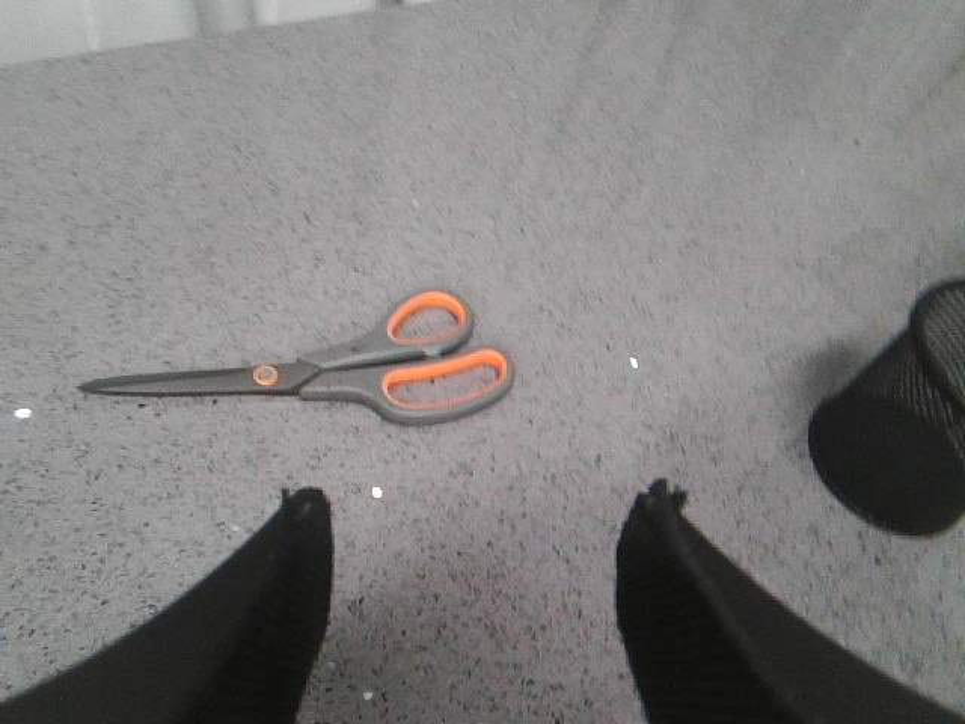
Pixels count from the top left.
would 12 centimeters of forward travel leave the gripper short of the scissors yep
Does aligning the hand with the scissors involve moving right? nope
